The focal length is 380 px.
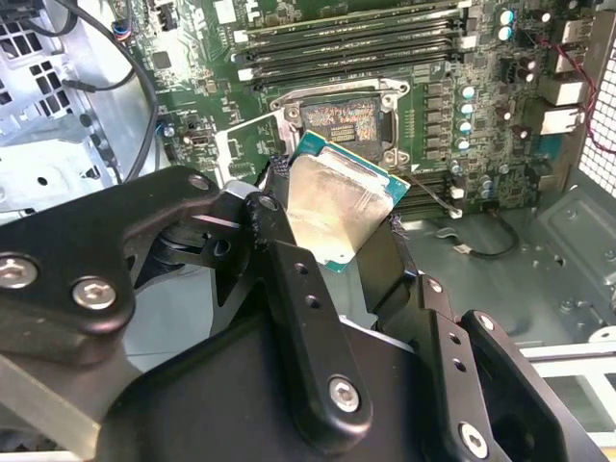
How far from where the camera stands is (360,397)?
2.52 inches

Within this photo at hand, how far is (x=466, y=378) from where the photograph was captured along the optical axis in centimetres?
8.0

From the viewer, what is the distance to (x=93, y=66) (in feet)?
0.93

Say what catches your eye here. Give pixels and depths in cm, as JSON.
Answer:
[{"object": "cpu", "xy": [337, 208], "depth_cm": 14.4}]

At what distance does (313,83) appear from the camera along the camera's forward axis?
0.899 feet

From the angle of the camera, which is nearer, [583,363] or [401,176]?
[583,363]

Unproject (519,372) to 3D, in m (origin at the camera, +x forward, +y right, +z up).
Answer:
(0.092, 0.052, -0.035)

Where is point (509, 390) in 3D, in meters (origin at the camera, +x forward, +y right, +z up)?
(0.092, 0.049, -0.039)

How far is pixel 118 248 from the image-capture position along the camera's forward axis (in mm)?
73

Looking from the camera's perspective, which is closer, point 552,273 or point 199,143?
point 552,273

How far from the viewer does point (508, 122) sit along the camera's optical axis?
28.8 centimetres

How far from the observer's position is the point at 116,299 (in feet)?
0.21

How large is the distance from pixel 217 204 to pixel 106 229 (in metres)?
0.04

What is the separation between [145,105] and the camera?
300mm

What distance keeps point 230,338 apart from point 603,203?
0.901 ft

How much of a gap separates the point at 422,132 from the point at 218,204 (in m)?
0.23

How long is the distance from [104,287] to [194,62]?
245mm
